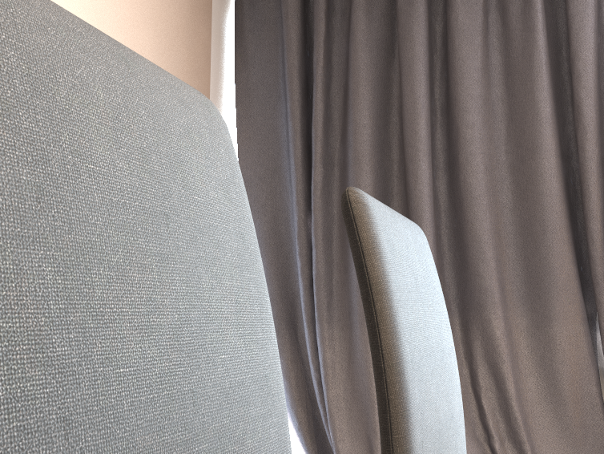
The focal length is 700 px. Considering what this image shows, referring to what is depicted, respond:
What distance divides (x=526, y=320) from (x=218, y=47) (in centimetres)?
185

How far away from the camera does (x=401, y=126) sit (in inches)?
126

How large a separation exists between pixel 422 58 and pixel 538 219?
874 millimetres

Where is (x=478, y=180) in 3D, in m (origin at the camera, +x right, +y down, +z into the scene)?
(0.77, -0.20, 3.01)

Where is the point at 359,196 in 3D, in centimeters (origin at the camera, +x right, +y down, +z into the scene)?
(7, -4, 87)

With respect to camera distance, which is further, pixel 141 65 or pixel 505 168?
pixel 505 168

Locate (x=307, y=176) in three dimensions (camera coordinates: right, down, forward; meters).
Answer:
(0.03, -0.23, 3.28)

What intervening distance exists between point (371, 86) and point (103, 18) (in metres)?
1.25

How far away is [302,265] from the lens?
126 inches

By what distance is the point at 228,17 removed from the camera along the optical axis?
3.44 m

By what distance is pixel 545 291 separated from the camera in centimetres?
291

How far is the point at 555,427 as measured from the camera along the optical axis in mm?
2853

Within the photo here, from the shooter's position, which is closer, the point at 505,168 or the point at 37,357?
the point at 37,357

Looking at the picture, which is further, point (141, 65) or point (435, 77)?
point (435, 77)

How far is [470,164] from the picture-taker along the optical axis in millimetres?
3021

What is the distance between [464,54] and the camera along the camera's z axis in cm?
309

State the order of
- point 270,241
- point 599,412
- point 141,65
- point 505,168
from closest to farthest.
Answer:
point 141,65
point 599,412
point 505,168
point 270,241

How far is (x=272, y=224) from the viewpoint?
3384mm

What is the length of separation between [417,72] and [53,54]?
9.45ft

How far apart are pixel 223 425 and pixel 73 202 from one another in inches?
6.1

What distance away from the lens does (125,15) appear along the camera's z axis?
2547 millimetres

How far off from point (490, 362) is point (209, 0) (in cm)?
202

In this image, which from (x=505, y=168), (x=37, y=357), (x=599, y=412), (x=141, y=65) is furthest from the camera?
(x=505, y=168)
